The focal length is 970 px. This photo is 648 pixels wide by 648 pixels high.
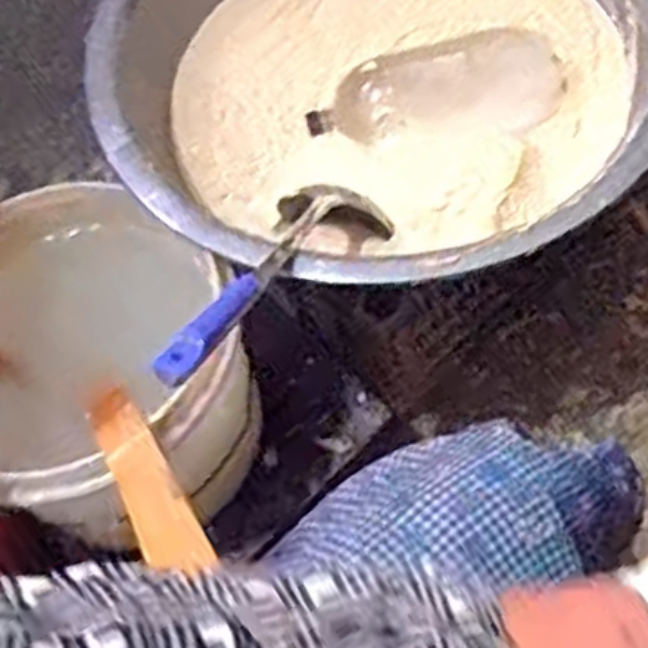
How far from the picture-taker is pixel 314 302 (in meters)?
0.876

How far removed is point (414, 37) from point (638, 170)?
0.312 metres

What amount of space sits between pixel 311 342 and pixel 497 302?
0.248 metres

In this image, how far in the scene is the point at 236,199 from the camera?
0.905m

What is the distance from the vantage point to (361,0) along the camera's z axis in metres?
0.980

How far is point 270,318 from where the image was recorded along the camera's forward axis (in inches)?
34.17

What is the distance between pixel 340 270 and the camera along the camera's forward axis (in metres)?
0.735

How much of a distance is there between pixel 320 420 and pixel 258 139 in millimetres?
274

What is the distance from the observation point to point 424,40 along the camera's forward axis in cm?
94.2

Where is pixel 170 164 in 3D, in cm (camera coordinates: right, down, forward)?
(-14.9, -15.8, 95.6)

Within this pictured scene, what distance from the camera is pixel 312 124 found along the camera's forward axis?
0.917 m

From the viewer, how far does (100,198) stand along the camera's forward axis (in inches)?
33.74

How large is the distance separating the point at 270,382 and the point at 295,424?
0.059 m

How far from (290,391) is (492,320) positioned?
26.0cm

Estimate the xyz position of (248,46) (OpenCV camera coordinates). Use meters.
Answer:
(-0.076, -0.281, 0.967)

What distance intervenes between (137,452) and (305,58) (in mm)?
454

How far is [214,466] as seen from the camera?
33.60 inches

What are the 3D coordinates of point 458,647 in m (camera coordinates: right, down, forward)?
(0.049, 0.115, 0.359)
